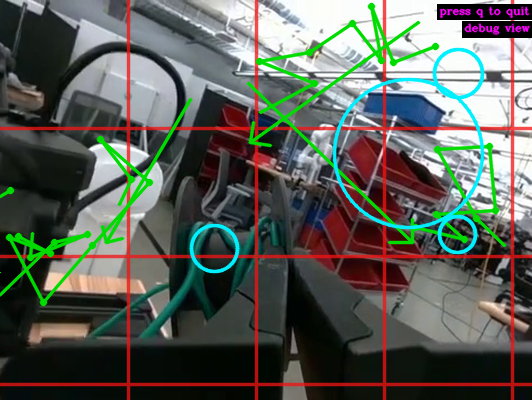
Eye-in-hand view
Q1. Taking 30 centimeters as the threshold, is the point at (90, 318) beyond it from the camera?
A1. yes

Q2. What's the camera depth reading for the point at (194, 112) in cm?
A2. It's 498 centimeters away.

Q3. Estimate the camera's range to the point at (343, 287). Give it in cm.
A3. 8 centimeters from the camera.

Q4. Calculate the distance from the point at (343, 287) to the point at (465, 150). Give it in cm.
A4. Best guess: 571 centimeters.

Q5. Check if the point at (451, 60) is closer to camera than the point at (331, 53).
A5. yes

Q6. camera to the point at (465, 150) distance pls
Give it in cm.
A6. 504 centimeters or so.

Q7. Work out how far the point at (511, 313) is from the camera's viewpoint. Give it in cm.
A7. About 190 centimeters.

